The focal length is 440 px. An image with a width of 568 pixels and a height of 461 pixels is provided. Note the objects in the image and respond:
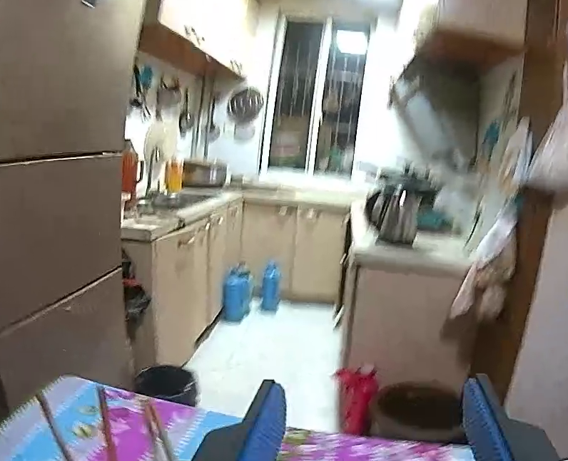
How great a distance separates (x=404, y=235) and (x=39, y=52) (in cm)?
142.0

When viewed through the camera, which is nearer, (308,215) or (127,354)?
(127,354)

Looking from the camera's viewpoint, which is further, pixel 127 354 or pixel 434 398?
pixel 434 398

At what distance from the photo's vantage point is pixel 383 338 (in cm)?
164.6

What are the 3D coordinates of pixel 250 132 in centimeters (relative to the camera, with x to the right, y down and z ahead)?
(-28.9, -78.9, 346.9)

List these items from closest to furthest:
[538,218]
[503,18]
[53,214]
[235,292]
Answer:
[53,214] → [538,218] → [503,18] → [235,292]

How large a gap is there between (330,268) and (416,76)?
1.513m

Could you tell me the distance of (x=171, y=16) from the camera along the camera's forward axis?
1821 mm

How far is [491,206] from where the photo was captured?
1691 millimetres

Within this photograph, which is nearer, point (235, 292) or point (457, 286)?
point (457, 286)

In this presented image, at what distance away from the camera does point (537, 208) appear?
1224mm

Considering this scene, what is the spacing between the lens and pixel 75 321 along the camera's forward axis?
42.51 inches

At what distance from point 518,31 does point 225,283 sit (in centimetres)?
223.2

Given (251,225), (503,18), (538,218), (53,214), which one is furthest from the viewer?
(251,225)

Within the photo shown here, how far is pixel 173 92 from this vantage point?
288.6 cm

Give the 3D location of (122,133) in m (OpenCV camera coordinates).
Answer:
(-0.490, -0.294, 1.229)

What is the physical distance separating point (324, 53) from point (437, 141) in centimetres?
153.4

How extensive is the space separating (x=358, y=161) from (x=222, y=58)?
4.670ft

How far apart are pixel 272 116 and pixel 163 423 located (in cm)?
317.9

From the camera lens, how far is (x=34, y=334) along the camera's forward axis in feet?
2.986

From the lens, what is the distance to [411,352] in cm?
164.3

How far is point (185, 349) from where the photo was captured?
2.147 metres

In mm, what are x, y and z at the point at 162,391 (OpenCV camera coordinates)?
(-513, 625, 1639)
